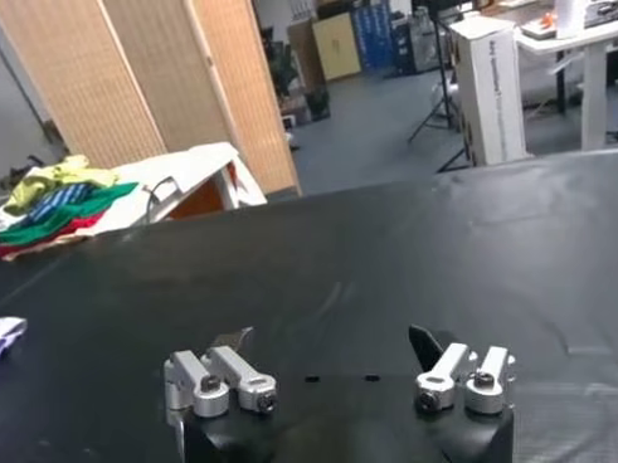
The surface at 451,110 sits 3.34 m from the camera.
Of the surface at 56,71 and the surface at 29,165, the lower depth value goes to the surface at 56,71.
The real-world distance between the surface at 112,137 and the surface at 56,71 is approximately 0.42 m.
